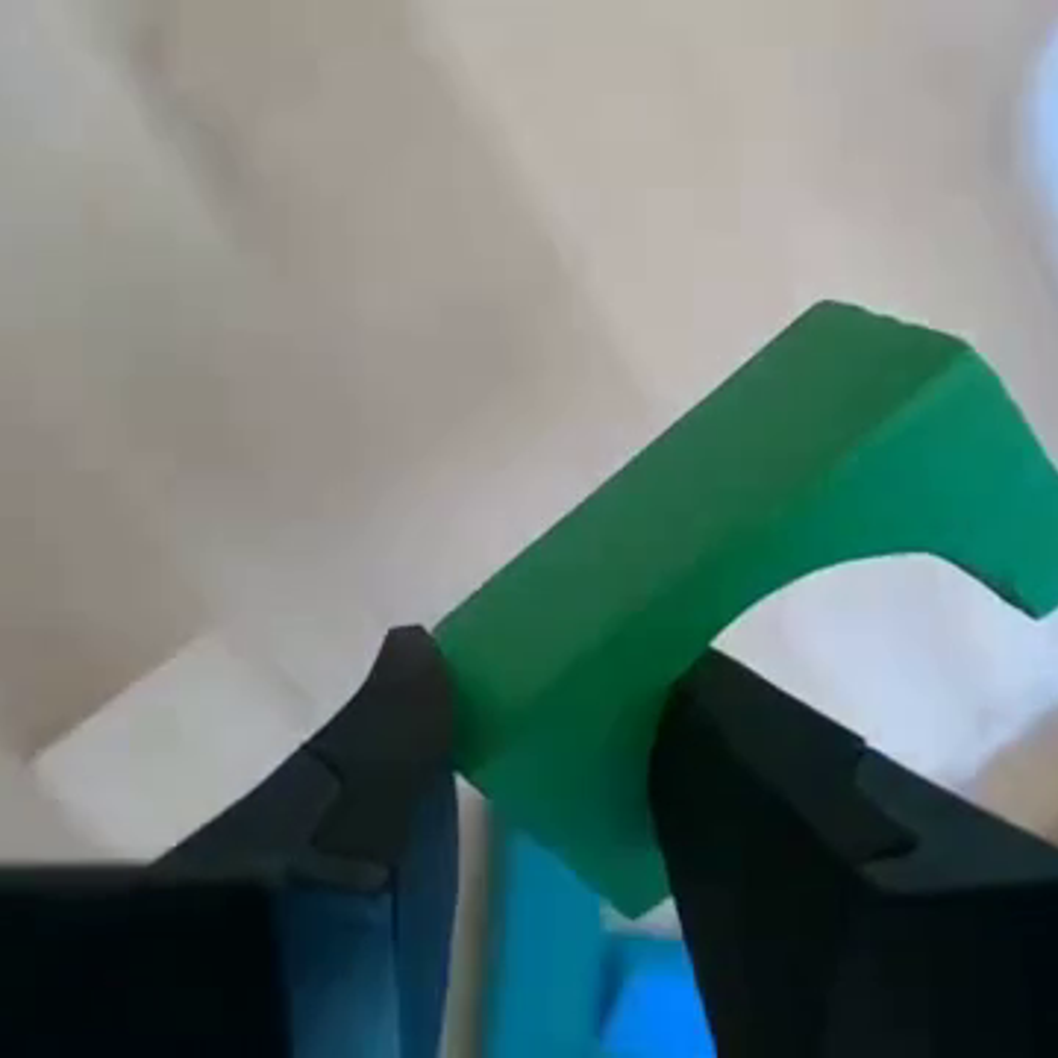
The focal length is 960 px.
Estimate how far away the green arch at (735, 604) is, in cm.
8.8
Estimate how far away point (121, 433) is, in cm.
17.3
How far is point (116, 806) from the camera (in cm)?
18.8
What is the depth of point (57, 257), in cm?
16.4
